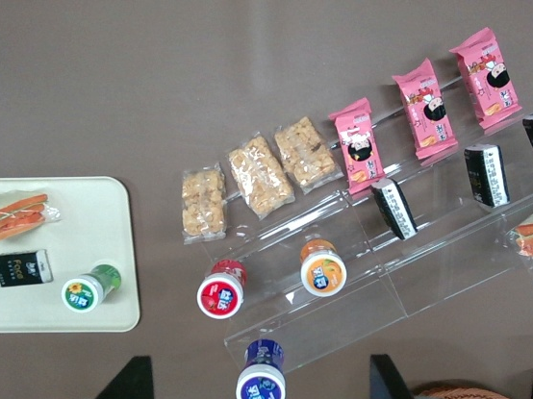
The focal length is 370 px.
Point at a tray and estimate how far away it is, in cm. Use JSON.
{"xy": [73, 206], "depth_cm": 59.9}
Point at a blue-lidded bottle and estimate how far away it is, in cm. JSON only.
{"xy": [262, 378], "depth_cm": 40.5}
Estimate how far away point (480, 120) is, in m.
0.524
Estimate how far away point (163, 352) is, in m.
0.652
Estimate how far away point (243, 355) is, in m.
0.487
